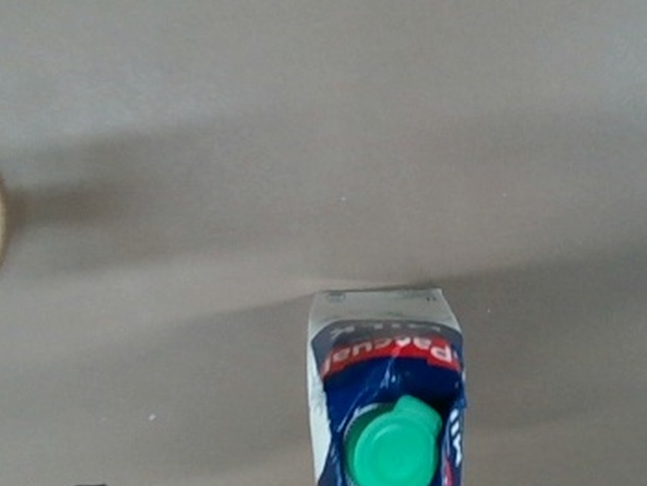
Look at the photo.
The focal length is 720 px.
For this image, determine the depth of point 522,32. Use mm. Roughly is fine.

Around 399 millimeters.

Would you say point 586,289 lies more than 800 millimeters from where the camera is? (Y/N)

N

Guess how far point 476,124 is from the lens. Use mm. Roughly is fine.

The depth is 407 millimeters.

